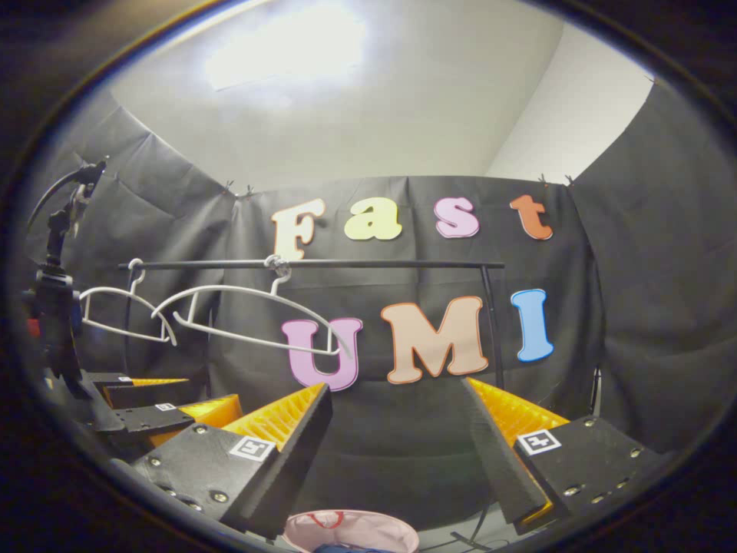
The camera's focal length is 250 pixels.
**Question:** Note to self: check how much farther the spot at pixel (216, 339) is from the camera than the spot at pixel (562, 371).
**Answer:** By about 16.3 centimeters.

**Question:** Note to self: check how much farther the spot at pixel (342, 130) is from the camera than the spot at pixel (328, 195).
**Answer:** By about 73.1 centimeters.

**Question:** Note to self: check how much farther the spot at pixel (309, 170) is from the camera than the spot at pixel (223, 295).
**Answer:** By about 148.5 centimeters.

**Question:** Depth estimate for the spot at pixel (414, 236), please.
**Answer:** It's roughly 93.7 centimeters from the lens.

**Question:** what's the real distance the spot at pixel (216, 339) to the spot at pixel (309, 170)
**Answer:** Around 218.6 centimeters.

